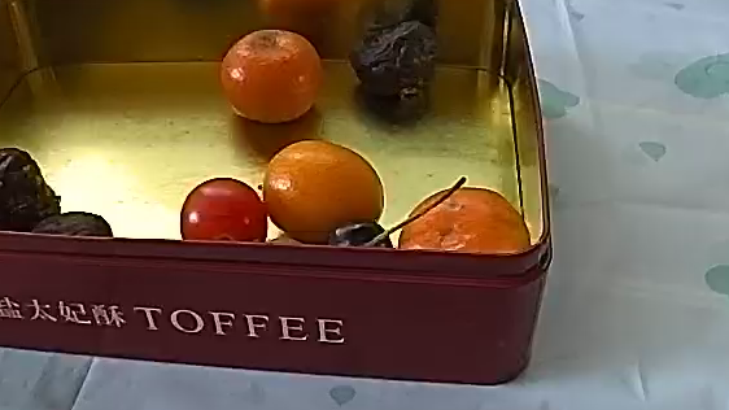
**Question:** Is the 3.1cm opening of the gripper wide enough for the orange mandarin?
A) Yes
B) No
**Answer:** B)

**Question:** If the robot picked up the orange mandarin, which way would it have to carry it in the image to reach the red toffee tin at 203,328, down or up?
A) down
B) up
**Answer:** A)

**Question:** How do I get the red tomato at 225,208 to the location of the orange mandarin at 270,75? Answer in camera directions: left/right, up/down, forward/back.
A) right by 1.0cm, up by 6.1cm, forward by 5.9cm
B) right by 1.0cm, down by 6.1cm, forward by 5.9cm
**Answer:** A)

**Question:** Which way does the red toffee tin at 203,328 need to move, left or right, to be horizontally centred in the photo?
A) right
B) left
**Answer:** A)

